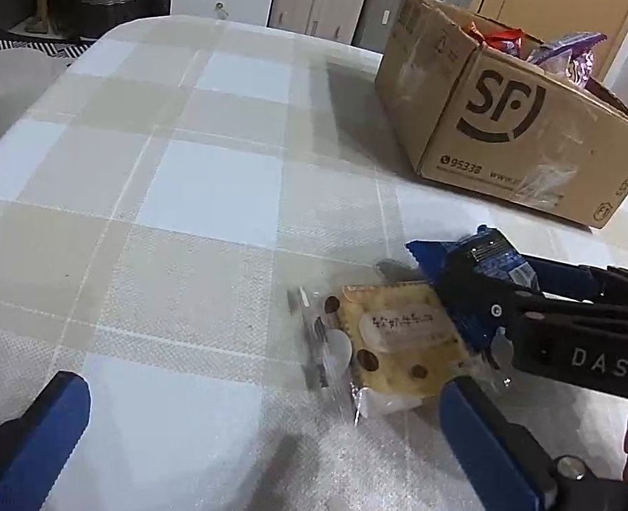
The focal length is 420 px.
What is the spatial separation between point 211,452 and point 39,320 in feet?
0.350

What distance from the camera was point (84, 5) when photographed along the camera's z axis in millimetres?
1360

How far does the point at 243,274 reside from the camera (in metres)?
0.231

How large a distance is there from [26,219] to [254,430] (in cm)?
18.0

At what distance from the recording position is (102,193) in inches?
9.52

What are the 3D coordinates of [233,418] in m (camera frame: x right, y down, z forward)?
(-0.034, 0.071, 0.175)

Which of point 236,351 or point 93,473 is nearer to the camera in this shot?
point 93,473

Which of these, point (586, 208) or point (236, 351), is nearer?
point (236, 351)

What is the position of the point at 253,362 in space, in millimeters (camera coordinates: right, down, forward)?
(-28, 51, 197)

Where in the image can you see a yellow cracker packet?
[384,346]

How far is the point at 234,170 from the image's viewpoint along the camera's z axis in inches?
11.27

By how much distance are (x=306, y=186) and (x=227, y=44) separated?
246 millimetres

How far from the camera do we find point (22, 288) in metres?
0.185

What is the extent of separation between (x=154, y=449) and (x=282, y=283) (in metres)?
0.113

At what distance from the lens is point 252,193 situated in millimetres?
275

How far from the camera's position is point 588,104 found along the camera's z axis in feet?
0.857

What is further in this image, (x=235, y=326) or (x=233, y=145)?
(x=233, y=145)

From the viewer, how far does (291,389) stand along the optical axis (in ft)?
0.629
